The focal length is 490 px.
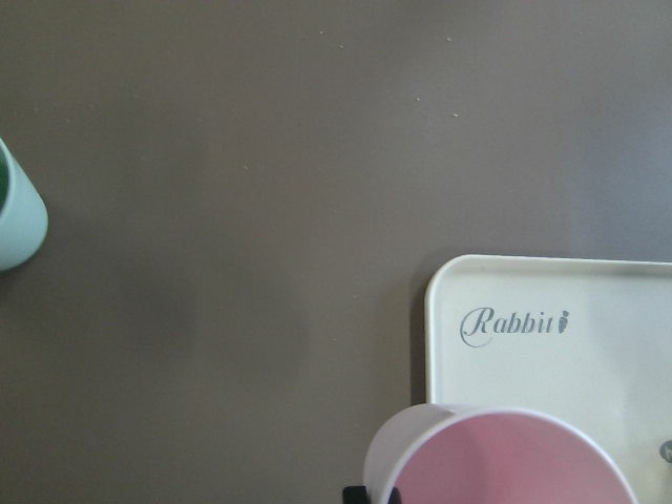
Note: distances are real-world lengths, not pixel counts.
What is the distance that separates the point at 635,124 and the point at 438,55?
0.594ft

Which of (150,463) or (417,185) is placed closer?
(150,463)

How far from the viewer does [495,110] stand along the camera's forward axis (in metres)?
0.373

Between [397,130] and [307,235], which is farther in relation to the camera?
[397,130]

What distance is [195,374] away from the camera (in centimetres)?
29.2

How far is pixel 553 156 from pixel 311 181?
19.5 centimetres

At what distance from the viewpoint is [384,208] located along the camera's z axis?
33.9cm

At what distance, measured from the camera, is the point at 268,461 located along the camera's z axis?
294 millimetres

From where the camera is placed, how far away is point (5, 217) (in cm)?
21.4

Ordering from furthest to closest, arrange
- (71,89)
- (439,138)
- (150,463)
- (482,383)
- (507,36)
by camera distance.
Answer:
(507,36) → (439,138) → (482,383) → (71,89) → (150,463)

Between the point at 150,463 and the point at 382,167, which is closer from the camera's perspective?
the point at 150,463

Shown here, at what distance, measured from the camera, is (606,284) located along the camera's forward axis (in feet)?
1.216

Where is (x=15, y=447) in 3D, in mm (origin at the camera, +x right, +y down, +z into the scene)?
(-174, 105, 263)

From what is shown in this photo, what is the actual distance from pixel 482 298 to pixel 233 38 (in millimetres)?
248

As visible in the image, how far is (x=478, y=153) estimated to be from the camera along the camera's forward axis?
1.193 ft

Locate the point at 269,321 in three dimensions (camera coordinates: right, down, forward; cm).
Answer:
(-4.2, 4.2, 30.7)

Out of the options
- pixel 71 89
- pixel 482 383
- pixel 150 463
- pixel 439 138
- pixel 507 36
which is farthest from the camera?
pixel 507 36

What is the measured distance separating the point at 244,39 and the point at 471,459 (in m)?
0.293

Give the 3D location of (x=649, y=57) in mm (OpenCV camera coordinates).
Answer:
(272, -172, 422)

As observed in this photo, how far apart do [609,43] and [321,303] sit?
335mm

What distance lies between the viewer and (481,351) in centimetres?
33.7

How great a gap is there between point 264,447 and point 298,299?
0.300 feet

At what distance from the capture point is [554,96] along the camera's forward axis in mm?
390
